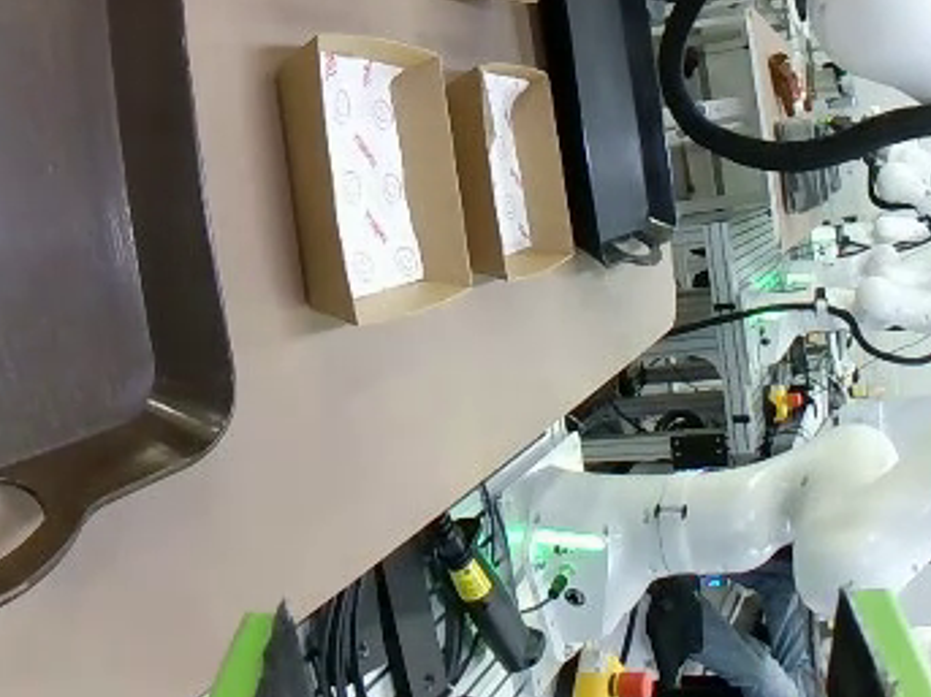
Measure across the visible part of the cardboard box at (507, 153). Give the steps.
Physical size ≈ 15.4 cm
Opposite edges: (494, 63), (525, 275)
Size in pixels = √((525 - 494)² + (275 - 63)²) = 214 px
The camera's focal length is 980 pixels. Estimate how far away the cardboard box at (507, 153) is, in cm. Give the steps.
Distance from the camera = focal length · physical size / size in pixels = 980 · 15.4 / 214 = 70.5 cm
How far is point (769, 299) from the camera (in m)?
2.702
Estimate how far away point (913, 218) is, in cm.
270.9
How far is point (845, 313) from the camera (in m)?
2.665
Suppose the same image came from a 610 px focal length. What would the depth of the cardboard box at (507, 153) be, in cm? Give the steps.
Distance from the camera = focal length · physical size / size in pixels = 610 · 15.4 / 214 = 43.9 cm
